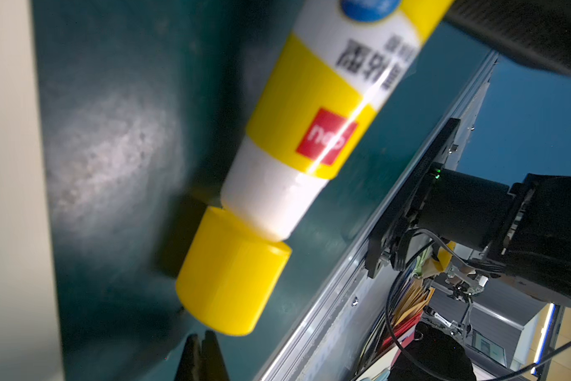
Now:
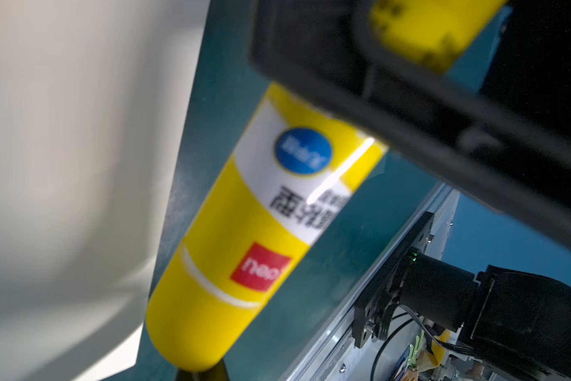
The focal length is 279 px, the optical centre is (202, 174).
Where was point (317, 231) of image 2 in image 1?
moved
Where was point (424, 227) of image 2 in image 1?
[448, 137]
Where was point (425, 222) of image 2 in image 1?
[450, 131]
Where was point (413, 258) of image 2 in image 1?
[436, 176]
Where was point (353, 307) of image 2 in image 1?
[368, 239]
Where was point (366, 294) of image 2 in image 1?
[383, 224]
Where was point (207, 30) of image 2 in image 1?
out of view
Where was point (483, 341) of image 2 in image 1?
[520, 255]
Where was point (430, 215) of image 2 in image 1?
[456, 122]
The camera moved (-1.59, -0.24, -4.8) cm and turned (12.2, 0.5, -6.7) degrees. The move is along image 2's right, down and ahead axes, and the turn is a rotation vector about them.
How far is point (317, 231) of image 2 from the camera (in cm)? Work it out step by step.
Same point in image 1: it moved, so can't triangulate
Depth by eye ≈ 5.8 cm
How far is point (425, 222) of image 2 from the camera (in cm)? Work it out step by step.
Same point in image 1: (450, 131)
Lens distortion: small
With the camera's turn undone = (450, 131) rotated by (-12.2, -0.5, 6.7) degrees = (446, 220)
Parallax in x = 446 − 425 = 21 px
Pixels from centre = 446 − 202 = 244 px
Depth = (focal length × move right − pixels from centre × move ahead) / parallax = (279 × (-1.59) − 244 × (-4.8)) / 21 = (-443.61 − (-1171.2)) / 21 = 727.59 / 21 = 34.6 cm
